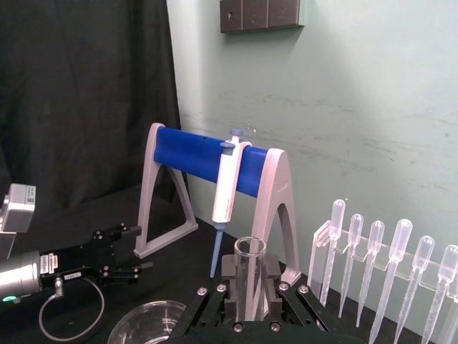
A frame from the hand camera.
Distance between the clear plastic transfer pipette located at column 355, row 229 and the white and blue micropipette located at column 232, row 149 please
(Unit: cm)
About 18.6 cm, straight-line.
